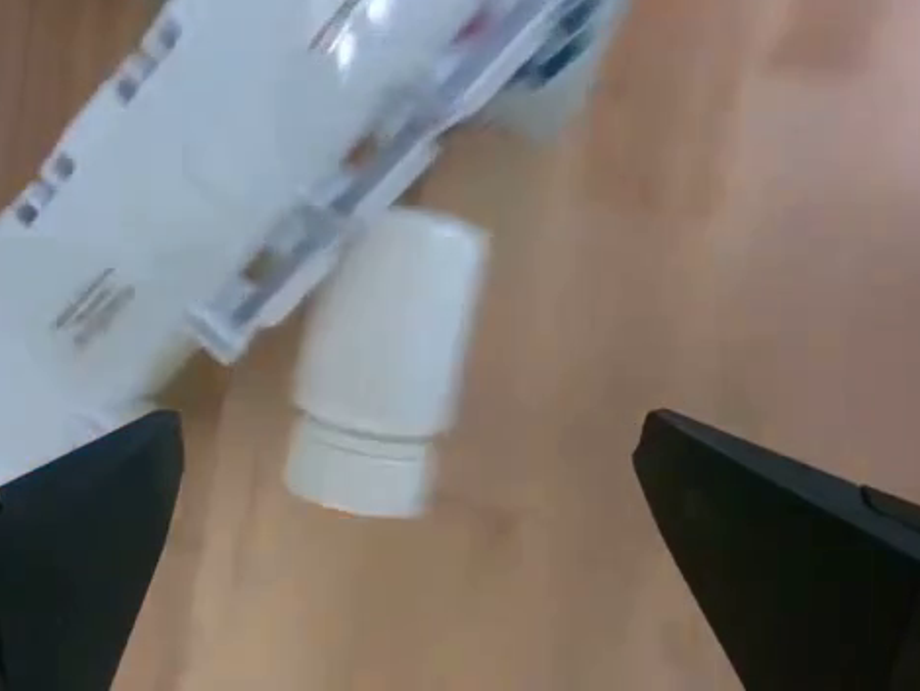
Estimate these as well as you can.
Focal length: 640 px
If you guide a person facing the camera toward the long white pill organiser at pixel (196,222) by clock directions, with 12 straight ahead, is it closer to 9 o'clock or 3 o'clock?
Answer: 3 o'clock
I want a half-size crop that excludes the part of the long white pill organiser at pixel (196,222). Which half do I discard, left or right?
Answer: left
